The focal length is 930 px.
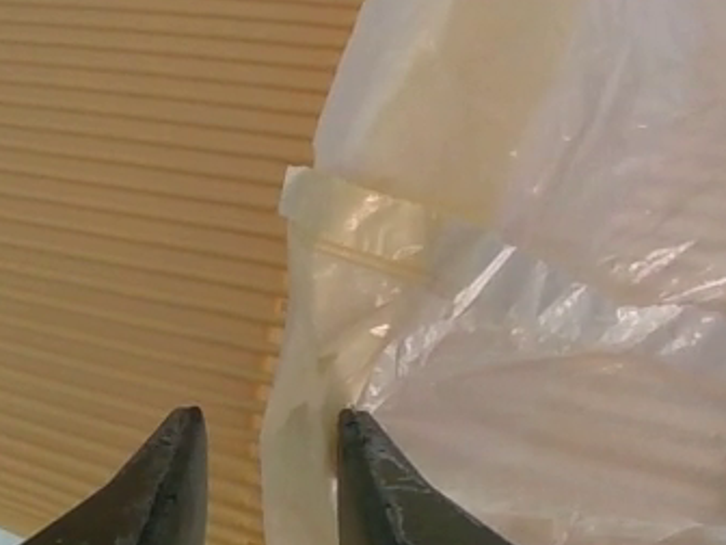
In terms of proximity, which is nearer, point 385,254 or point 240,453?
point 385,254

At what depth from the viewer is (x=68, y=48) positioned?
0.22 meters

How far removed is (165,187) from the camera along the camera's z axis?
20.3 cm

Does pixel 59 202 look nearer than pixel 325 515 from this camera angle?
No

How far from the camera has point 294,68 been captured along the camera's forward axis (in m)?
0.20

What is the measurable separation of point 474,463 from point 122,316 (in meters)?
0.09

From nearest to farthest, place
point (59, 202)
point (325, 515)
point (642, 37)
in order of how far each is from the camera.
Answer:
point (325, 515) < point (642, 37) < point (59, 202)

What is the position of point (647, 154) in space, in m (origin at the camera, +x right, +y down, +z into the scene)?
(0.050, -0.021, 0.172)

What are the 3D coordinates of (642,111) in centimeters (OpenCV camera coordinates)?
(5.0, -2.9, 17.4)

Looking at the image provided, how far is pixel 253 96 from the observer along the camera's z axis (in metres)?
0.20

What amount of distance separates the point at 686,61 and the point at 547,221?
43 mm

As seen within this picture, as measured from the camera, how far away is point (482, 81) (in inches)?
6.30

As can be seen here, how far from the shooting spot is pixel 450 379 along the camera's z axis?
155mm

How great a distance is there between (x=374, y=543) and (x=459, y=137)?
0.08 metres

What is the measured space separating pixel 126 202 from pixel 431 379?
8.9 centimetres

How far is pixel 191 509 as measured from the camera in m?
0.12

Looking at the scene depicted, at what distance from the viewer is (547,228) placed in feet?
0.54

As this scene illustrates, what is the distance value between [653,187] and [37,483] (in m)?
0.14

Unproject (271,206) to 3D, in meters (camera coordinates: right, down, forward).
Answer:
(-0.020, -0.014, 0.195)

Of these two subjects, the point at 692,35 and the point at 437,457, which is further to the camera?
the point at 692,35

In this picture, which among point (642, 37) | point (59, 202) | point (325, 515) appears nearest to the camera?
point (325, 515)

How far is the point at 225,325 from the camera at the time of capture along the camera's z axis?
19.2 cm

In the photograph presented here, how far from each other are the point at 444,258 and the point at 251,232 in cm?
5.7
